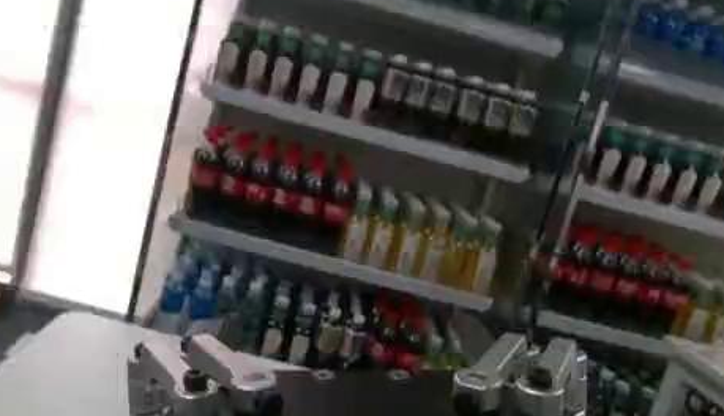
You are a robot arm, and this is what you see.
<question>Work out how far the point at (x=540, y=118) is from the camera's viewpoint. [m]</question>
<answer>1.438 meters, roughly.</answer>
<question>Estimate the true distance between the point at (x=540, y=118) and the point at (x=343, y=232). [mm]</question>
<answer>That's roughly 614 millimeters.</answer>
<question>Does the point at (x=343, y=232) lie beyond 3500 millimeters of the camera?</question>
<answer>No.</answer>
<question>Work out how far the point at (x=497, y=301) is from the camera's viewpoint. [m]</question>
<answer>I'd estimate 1.419 meters.</answer>
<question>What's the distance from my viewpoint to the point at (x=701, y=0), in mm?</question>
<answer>The point at (x=701, y=0) sits about 1636 millimeters away.</answer>
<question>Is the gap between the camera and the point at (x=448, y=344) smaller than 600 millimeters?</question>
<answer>No.</answer>
